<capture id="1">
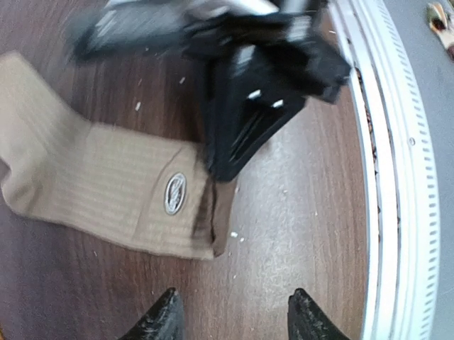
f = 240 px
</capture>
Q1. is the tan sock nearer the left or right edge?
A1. Left

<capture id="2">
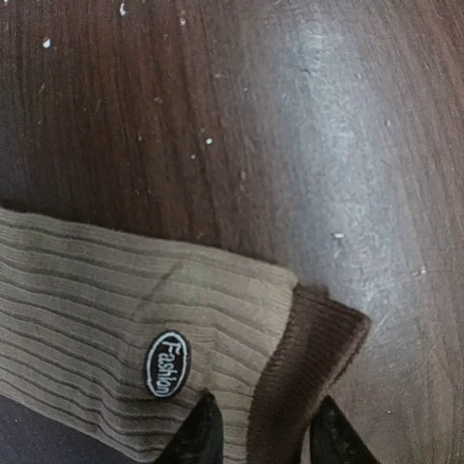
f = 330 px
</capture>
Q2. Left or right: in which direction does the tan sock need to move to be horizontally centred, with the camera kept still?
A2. Right

